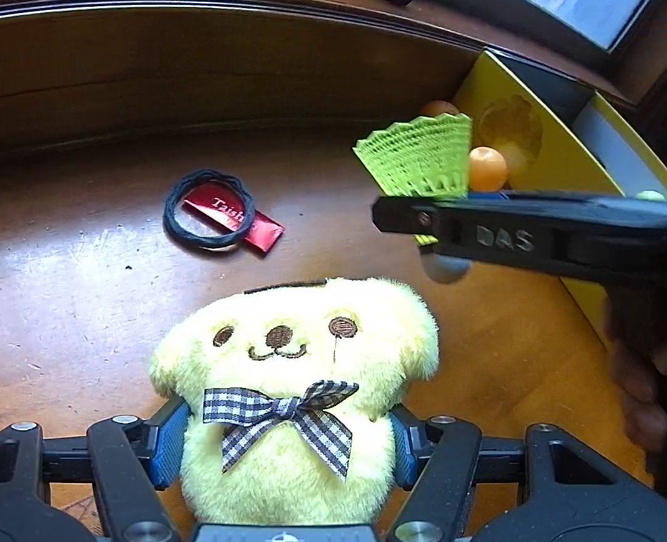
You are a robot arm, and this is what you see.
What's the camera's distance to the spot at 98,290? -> 0.199 m
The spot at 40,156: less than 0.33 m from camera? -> Yes
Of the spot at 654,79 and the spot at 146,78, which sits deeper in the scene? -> The spot at 654,79
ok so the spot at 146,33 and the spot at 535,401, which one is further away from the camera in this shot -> The spot at 535,401
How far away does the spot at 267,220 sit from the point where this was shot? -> 0.265 m
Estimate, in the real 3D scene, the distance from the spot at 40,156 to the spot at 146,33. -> 0.094 m
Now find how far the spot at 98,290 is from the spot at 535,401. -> 0.267 m
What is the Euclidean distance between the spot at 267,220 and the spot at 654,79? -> 0.947 m
